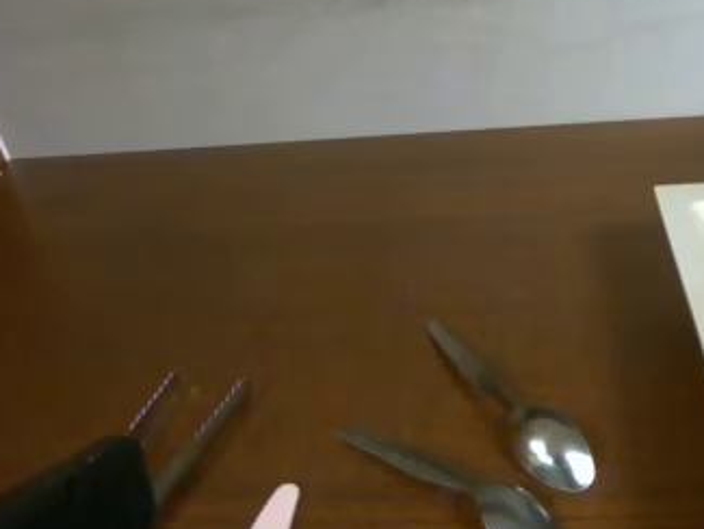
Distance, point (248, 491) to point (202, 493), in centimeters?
approximately 2.1 cm
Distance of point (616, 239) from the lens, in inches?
approximately 16.7 in
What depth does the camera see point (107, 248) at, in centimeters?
approximately 55.0 cm
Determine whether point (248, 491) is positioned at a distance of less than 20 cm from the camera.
no
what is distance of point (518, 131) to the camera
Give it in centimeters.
approximately 59.0 cm
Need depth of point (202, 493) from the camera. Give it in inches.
approximately 13.0 in
